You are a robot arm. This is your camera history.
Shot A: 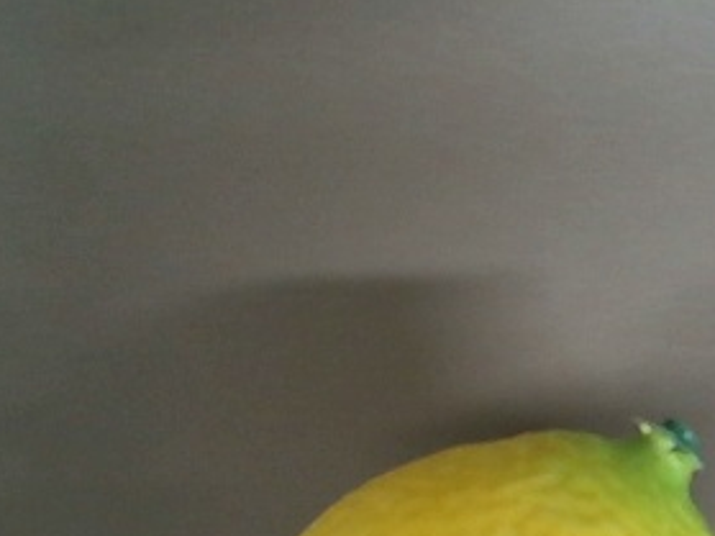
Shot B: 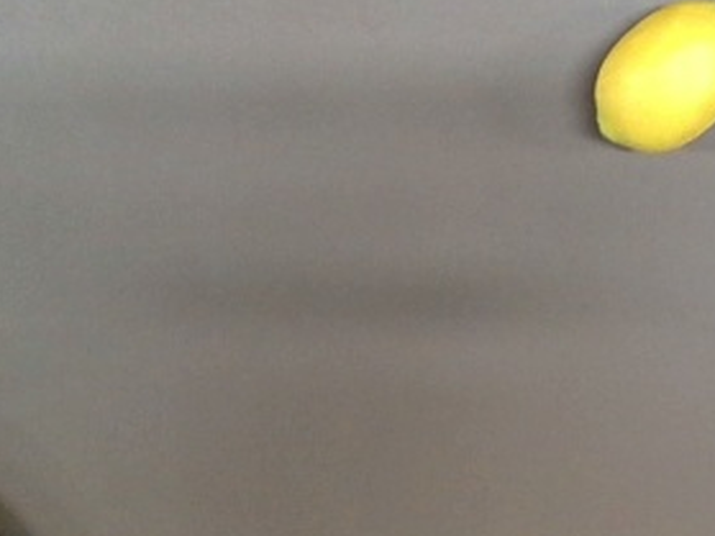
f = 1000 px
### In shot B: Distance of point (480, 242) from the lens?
~55 cm.

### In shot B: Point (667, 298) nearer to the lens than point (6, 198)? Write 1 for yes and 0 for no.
1

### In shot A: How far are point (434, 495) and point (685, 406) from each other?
~7 cm.

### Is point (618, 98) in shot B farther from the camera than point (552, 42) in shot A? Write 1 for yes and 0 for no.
1

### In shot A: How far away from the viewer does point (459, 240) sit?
~17 cm.

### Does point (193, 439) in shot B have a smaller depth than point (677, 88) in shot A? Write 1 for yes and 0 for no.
0

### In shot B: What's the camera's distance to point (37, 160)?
~61 cm.

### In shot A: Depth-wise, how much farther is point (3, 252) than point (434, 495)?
~5 cm.

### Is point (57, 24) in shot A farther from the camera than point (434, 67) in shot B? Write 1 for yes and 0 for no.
0

